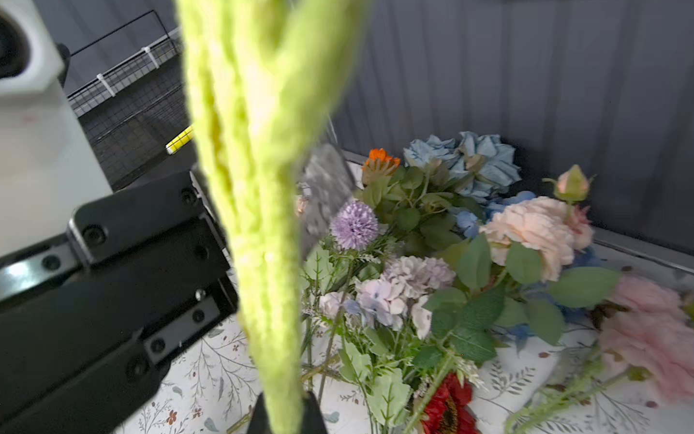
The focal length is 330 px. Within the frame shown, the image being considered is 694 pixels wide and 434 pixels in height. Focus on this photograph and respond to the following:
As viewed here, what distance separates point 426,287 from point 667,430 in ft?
0.769

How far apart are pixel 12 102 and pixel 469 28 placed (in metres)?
0.507

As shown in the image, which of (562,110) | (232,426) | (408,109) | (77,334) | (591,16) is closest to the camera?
(77,334)

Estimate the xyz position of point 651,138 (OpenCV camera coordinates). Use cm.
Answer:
(32.6, -8.0, 42.6)

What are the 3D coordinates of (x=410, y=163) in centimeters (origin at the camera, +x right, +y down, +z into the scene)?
(9.4, -7.8, 53.9)

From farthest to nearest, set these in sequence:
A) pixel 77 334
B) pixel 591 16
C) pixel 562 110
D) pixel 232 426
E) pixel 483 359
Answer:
pixel 562 110, pixel 232 426, pixel 591 16, pixel 483 359, pixel 77 334

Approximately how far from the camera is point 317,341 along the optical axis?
1.607ft

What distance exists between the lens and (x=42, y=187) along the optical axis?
104 millimetres

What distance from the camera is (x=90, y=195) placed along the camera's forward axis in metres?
0.119

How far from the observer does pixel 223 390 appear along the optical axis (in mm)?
469

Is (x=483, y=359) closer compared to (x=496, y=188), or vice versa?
(x=483, y=359)

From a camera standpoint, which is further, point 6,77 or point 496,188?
point 496,188

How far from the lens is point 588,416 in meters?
0.368

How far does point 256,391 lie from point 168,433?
14.7 centimetres

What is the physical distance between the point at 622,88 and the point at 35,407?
53.6 cm

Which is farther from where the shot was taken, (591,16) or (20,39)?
(591,16)

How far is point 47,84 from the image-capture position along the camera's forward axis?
3.94 inches

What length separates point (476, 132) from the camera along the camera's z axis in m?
0.571

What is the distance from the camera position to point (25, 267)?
0.292ft

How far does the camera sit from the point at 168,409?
1.532 ft

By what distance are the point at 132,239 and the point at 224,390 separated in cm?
44.9

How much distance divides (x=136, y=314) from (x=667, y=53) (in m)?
0.493

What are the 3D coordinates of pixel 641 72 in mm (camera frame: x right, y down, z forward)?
(292, -137, 395)
